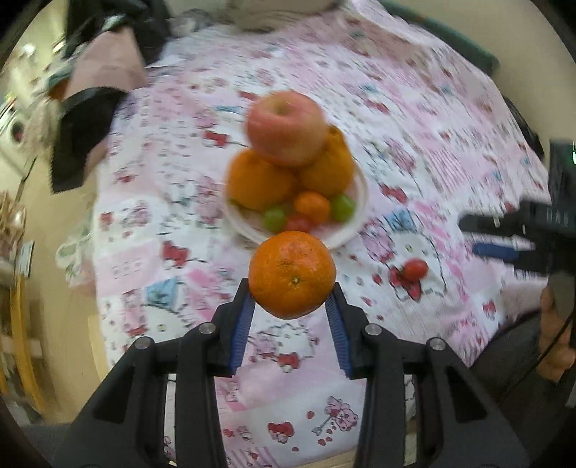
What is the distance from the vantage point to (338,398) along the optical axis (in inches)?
7.24

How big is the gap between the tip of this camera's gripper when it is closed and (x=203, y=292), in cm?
14.3

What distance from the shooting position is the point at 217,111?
37.0 cm

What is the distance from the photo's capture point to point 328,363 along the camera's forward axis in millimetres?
205

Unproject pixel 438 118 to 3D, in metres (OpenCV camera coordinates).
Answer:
(0.352, -0.264, 0.388)

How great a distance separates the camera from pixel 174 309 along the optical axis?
21.7 centimetres

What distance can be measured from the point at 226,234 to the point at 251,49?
64.5 centimetres

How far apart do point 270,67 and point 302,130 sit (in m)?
0.43

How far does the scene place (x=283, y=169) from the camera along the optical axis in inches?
9.78

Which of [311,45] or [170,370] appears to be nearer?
[170,370]

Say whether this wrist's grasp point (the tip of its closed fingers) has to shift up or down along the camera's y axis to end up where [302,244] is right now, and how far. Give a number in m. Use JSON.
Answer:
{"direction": "up", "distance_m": 0.028}

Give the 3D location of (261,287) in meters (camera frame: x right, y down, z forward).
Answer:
(-0.013, 0.025, 0.097)

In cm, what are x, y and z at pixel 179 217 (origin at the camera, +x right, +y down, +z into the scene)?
(-15.0, -1.8, 27.5)

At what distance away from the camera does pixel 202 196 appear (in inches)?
11.43

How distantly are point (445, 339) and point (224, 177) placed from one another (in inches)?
15.08

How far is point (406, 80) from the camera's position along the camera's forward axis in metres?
0.47

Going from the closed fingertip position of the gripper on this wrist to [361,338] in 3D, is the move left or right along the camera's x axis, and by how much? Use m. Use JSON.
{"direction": "right", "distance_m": 0.028}

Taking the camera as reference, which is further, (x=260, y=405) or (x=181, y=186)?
(x=181, y=186)

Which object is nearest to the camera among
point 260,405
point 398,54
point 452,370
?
point 452,370

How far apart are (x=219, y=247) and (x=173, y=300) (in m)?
0.09

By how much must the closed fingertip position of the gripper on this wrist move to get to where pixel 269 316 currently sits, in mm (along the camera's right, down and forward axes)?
(-22, 59, 98)

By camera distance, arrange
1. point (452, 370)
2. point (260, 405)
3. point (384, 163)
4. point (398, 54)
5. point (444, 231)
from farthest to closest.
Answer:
point (398, 54), point (384, 163), point (444, 231), point (260, 405), point (452, 370)

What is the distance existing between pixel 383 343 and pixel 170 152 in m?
0.39

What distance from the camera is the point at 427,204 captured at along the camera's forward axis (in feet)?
0.99

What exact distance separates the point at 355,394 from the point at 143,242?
323 millimetres

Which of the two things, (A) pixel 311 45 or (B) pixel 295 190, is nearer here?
(B) pixel 295 190

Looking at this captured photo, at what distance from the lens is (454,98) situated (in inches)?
17.71
